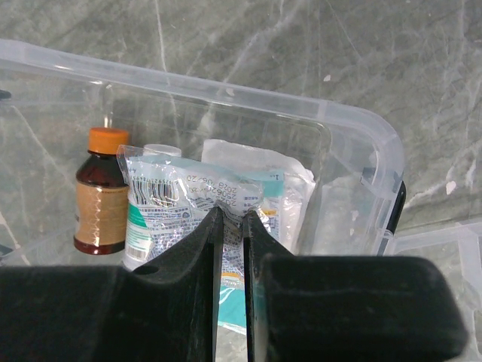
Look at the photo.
Query: Let me know whether the cap at [104, 139] exceeds 3.1 centimetres in width.
[A] Yes
[B] No
Result: [B] No
Query: Estimate the distance between the camera and the brown bottle at [101, 213].
[A] 12.5 centimetres
[B] 42.1 centimetres
[C] 77.0 centimetres
[D] 23.0 centimetres
Result: [D] 23.0 centimetres
Query: Please estimate how far the white bottle at [138, 235] lies from the cap at [104, 139].
[A] 7.7 centimetres
[B] 13.3 centimetres
Result: [A] 7.7 centimetres
Query: Work out how far the white bottle at [138, 235] is from the camera's viewpoint.
[A] 32.7 centimetres
[B] 22.6 centimetres
[C] 15.7 centimetres
[D] 47.1 centimetres
Result: [B] 22.6 centimetres
